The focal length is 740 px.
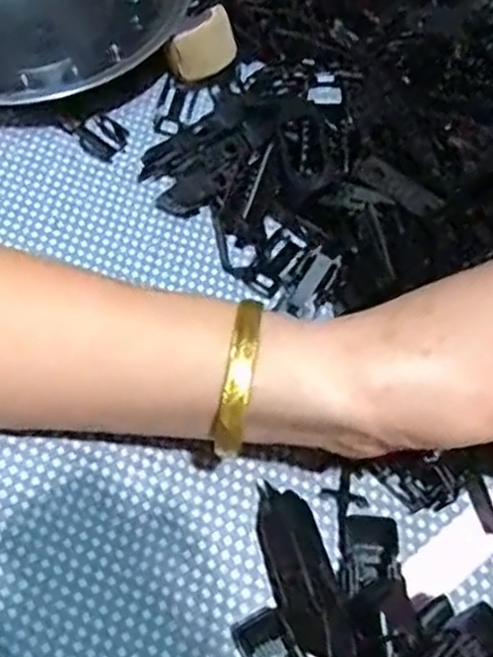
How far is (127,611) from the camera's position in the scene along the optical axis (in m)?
0.270

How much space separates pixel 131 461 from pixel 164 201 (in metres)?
0.136

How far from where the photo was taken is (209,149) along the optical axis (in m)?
0.370

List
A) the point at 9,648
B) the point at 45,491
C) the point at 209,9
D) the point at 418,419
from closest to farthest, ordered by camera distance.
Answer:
the point at 418,419 → the point at 9,648 → the point at 45,491 → the point at 209,9

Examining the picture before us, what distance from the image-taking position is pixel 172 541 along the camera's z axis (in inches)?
11.28

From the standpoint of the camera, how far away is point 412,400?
8.94 inches

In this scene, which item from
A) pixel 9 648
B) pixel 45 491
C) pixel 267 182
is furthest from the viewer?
pixel 267 182

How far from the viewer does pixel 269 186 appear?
35.5 centimetres

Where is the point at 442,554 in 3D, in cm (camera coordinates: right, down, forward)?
(7.6, 8.9, 30.5)

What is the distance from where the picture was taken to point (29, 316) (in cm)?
24.6

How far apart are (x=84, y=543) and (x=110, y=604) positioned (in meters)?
0.024

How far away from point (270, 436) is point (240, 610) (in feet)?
0.260

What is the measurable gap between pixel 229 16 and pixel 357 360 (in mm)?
260

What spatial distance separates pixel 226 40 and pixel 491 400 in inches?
10.13

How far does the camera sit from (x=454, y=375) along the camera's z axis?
22.6 centimetres

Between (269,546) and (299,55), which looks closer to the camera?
(269,546)

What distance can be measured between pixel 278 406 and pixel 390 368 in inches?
1.39

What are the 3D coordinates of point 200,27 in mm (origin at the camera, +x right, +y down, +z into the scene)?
(-25, -162, 393)

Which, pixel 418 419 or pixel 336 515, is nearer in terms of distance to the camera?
pixel 418 419

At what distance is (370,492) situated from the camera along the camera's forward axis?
0.312 metres

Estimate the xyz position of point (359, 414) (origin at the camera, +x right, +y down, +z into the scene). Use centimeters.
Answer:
(3.3, 2.6, 23.0)

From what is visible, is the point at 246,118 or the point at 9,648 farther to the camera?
the point at 246,118

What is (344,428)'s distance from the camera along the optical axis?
23.4cm
